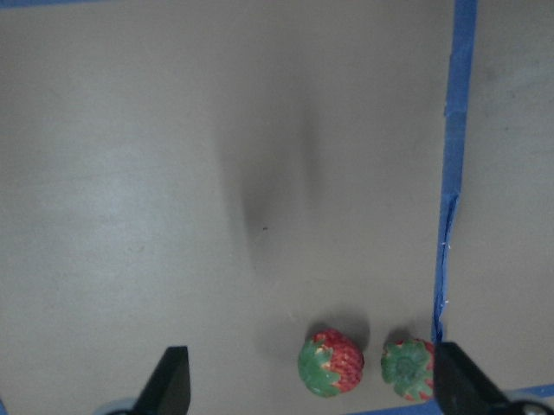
Q: How far does the hand need to go straight ahead to be even with the strawberry seen at [330, 359] (meters)?
A: 0.030
Q: Would the tool's pointing direction hit within 0.011 m of the strawberry seen at [330, 359]? (Y/N)
A: N
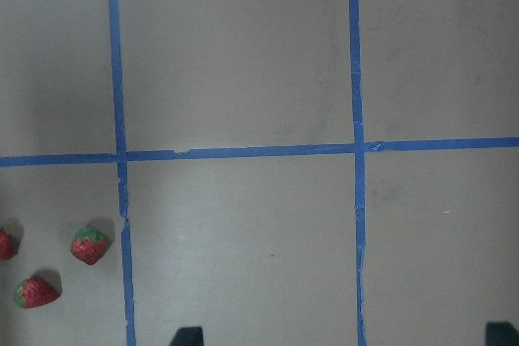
Q: How far does the hand need to go straight ahead to be even with the strawberry seen at [89, 245] (meters)?
A: 0.284
